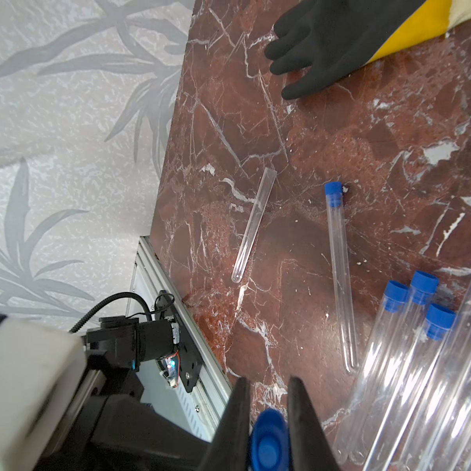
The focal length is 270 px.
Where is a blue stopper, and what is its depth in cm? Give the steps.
Location: (441, 316)
Opposite edges: (432, 339), (444, 307)
Size in the image = √((444 − 432)² + (339 − 307)²) = 34 px
True size ≈ 2.2 cm
Depth = focal length × true size ÷ size in the image = 270 × 2.2 ÷ 34 = 17.5 cm
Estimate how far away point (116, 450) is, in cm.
11.3
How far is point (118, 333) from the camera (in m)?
0.41
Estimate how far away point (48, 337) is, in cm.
7.5
